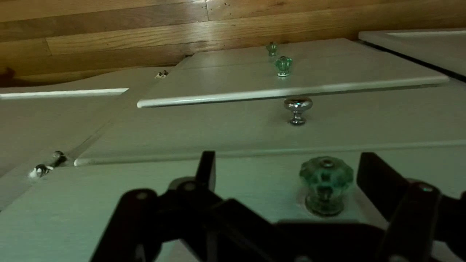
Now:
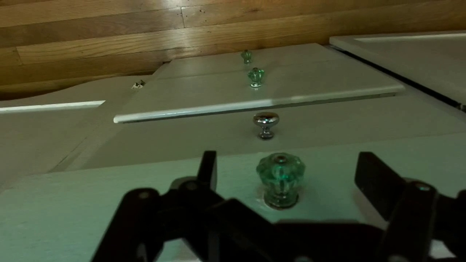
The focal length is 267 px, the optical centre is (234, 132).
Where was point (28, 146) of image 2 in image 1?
[53, 127]
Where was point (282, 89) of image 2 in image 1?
[311, 78]
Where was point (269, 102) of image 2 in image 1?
[298, 90]
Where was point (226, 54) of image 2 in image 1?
[250, 48]
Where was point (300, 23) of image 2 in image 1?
[328, 17]
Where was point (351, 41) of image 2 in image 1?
[383, 35]
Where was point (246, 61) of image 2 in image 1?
[271, 53]
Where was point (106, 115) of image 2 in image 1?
[130, 101]
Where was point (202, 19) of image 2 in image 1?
[226, 12]
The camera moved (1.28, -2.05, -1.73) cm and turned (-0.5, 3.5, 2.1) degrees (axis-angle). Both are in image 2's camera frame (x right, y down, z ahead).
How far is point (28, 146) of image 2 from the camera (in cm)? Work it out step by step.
In image 1: (53, 127)
Lens distortion: small
Without the rotation = (53, 127) rotated by (0.5, -3.5, -2.1) degrees = (28, 132)
Shift in y = 132 − 146 = -14 px
Pixels from centre = 132 − 132 = 0 px
Depth = (focal length × move down − pixels from centre × move ahead) / shift = (267 × (-2.05) − 0 × (-1.73)) / (-14) = (-547.35 − 0) / (-14) = -547.35 / (-14) = 39.1 cm
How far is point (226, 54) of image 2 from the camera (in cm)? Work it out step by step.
In image 1: (250, 48)
Lens distortion: small
Without the rotation = (250, 48) rotated by (0.5, -3.5, -2.1) degrees = (231, 45)
Shift in y = 45 − 54 = -9 px, too small to triangulate
Estimated depth ≈ 81.0 cm
